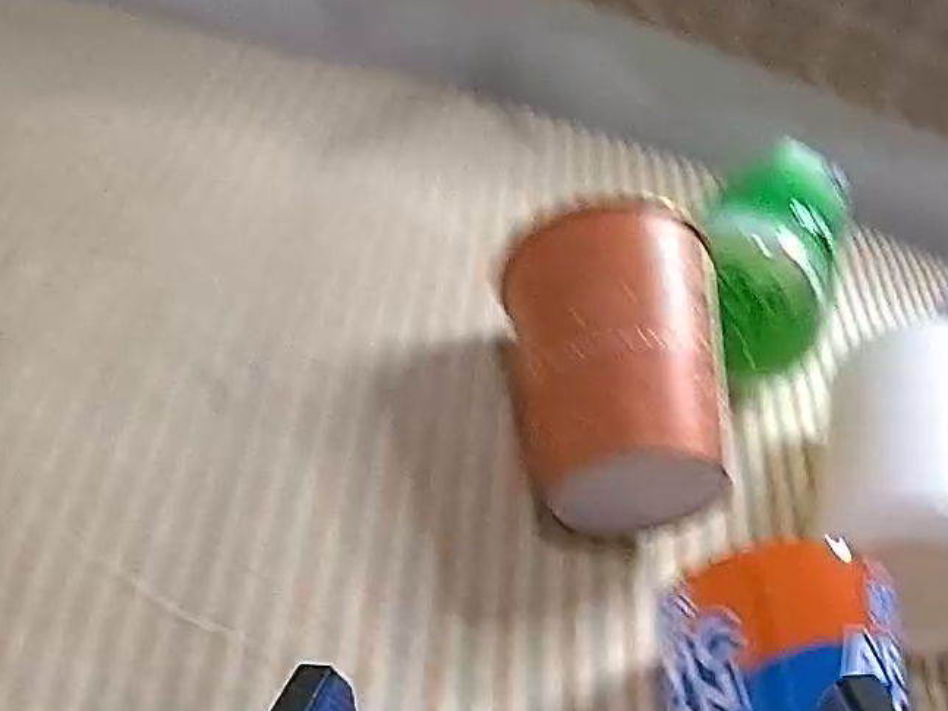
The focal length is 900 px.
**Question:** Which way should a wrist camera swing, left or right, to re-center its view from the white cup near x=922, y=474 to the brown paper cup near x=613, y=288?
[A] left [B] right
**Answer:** [A] left

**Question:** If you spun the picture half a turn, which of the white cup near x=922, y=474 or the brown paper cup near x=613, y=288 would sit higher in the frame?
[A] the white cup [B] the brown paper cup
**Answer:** [A] the white cup

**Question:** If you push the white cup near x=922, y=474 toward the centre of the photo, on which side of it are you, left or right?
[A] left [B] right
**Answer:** [B] right

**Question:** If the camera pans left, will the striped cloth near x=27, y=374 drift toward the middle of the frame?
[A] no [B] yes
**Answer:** [B] yes

